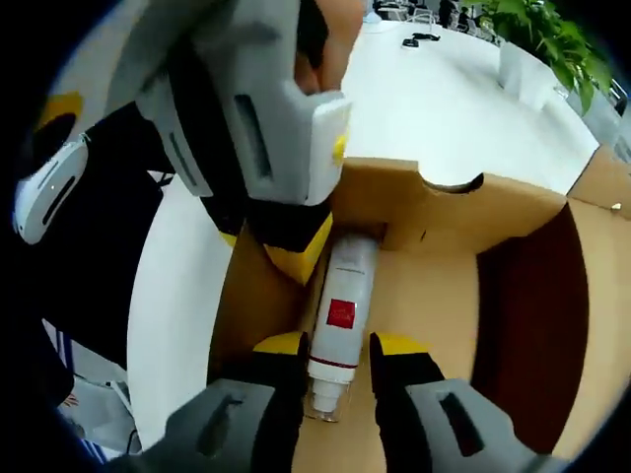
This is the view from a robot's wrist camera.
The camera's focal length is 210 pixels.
[request] How far off is the spot at column 439, row 95 from whoever took this picture?
[reply] 9.1 inches.
[request] Pick the nearer of the spot at column 218, row 343 and the spot at column 353, row 389.
[reply] The spot at column 218, row 343.
[request] depth of the spot at column 317, row 364
[reply] 3.9 inches.
[request] Please compute the straight-line distance between the spot at column 406, row 315 and the spot at column 353, row 389.
[reply] 2.6 inches.
[request] For the spot at column 397, row 96 and the spot at column 406, row 315, how much farther from the camera is the first?
[reply] 4.2 inches.
[request] Where along the depth axis is the spot at column 433, row 142, counting from the camera?
[reply] 7.6 inches.
